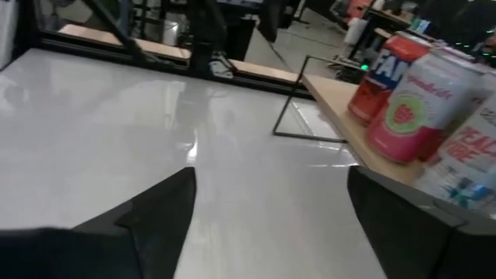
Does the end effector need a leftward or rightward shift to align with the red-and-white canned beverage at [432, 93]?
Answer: Right, that's it.
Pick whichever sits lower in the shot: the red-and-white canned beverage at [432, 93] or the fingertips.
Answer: The fingertips are lower in the shot.
